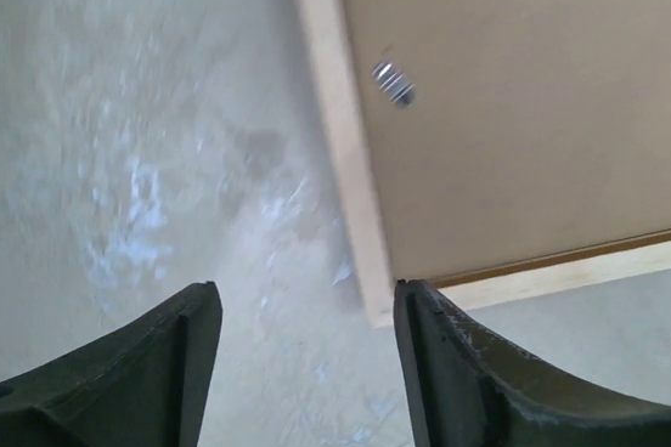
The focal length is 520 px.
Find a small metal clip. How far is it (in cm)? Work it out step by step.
Location: (395, 84)
Edge pixels: (376, 66), (411, 101)
Size in pixels = √((411 − 376)² + (101 − 66)²) = 49 px
True size ≈ 2.2 cm
Depth = focal length × true size ÷ size in pixels = 520 × 2.2 ÷ 49 = 23.3 cm
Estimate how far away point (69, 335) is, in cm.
26.4
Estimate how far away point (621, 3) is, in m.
0.221
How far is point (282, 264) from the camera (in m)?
0.256
